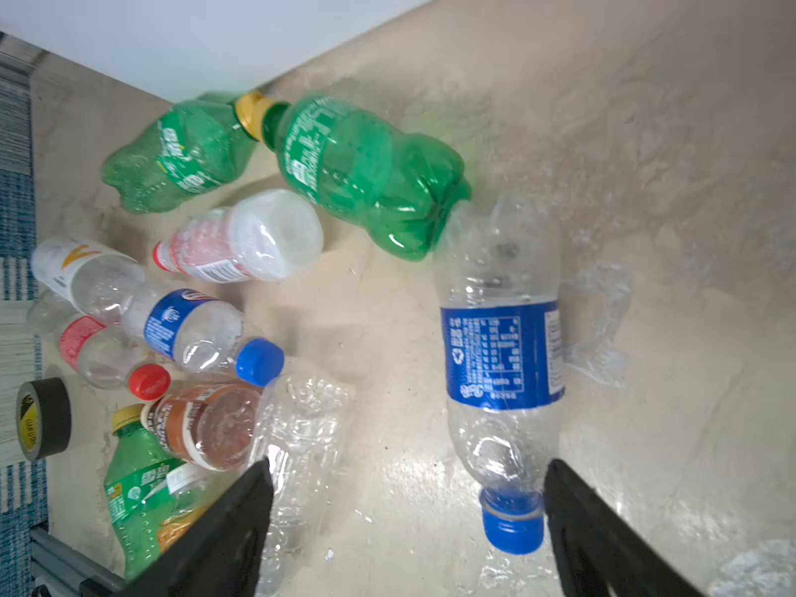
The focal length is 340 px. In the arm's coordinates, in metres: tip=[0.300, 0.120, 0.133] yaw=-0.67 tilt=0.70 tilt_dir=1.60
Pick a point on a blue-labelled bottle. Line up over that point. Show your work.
Blue-labelled bottle: pixel (502, 351)
Spot straight below the gripper: (473, 422)
Error right in the image ≈ 0.014 m
Error up in the image ≈ 0.030 m
Image right, in the arm's axes = (cos(yaw), sin(yaw)) = (cos(-0.67), sin(-0.67)) = (0.784, -0.621)
Image up, in the arm's axes = (-sin(yaw), cos(yaw)) = (0.621, 0.784)
Move = error right × image right + error up × image up = 0.014 × (0.784, -0.621) + 0.030 × (0.621, 0.784) = (0.030, 0.015) m
Target = tip + move = (0.300, 0.120) + (0.030, 0.015) = (0.330, 0.135) m
Distance to move = √(0.030² + 0.015²) = 0.034 m
Lined up already (within 0.02 m)? 0.034 ≥ 0.02, so no
